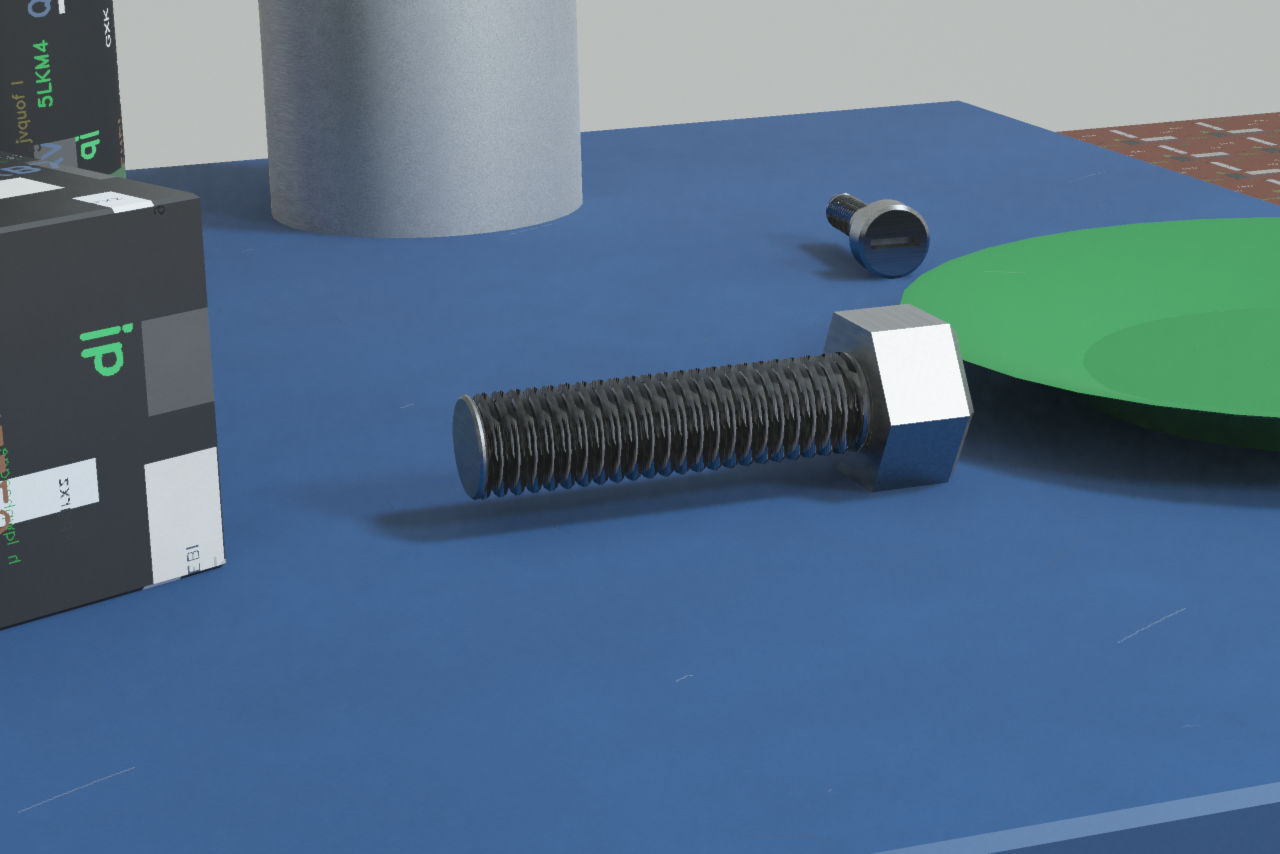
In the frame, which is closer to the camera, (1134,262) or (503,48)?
(1134,262)

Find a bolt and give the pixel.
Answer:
(881, 234)

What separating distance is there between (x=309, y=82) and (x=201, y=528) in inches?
11.58

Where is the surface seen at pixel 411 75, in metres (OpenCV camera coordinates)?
(-0.062, -0.095, 0.738)

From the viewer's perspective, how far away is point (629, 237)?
2.441ft

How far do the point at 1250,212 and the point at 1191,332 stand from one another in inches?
6.15

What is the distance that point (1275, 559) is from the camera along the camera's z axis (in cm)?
47.2

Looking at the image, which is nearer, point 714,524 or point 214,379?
point 714,524

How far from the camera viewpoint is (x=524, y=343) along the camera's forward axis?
2.077 ft

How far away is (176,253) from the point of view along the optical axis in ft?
1.518

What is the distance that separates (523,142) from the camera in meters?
0.755

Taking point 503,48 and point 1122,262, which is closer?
point 1122,262

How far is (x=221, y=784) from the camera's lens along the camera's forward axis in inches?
15.33

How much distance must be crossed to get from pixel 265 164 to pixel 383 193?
12.8 cm

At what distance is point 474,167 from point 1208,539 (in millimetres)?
316

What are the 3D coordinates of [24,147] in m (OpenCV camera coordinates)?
(-0.138, -0.062, 0.608)

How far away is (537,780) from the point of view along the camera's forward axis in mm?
388

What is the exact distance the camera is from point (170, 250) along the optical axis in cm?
46.2
